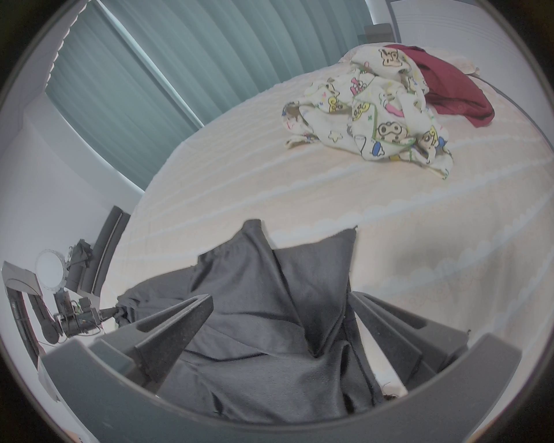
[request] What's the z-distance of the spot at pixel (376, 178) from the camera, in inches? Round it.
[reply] 6 inches.
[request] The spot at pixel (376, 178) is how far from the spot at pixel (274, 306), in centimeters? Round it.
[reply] 19 centimeters.
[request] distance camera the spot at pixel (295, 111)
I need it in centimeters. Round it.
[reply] 25 centimeters.
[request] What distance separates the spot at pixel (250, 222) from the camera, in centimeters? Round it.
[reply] 21 centimeters.
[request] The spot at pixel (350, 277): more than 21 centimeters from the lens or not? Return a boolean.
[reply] False
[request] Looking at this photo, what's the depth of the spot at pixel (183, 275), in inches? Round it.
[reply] 9 inches.
